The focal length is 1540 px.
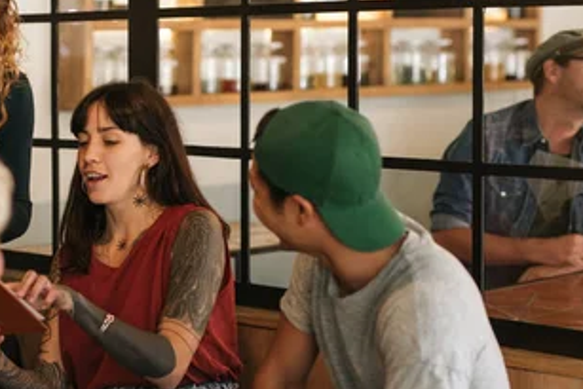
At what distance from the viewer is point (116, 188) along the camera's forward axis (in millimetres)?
3238

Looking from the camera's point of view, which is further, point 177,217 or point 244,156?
point 244,156

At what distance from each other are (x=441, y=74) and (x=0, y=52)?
107 cm

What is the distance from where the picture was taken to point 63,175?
444 centimetres

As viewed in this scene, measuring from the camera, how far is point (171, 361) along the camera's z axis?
3.01 meters

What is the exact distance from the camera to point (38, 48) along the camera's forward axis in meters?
4.52

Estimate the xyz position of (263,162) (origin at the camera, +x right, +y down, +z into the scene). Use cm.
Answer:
(-4, -5, 239)

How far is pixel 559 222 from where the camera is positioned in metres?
3.25

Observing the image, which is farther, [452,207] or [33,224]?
[33,224]

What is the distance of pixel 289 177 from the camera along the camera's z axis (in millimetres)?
2358

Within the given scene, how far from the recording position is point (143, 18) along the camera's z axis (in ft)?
13.4

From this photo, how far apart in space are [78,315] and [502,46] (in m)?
1.15

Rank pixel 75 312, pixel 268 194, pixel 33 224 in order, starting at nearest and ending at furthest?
pixel 268 194, pixel 75 312, pixel 33 224

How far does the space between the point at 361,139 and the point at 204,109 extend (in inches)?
67.4

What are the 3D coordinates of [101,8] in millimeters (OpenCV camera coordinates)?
(-526, -516, 4265)

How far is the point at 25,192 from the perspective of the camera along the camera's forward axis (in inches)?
139

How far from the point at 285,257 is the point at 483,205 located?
691 millimetres

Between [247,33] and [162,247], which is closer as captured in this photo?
[162,247]

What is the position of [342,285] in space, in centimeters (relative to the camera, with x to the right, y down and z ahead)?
(8, 15, 250)

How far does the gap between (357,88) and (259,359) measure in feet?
2.22

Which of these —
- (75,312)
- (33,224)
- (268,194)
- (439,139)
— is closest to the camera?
(268,194)

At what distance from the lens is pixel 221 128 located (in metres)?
3.94

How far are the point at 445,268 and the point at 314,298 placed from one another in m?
0.32
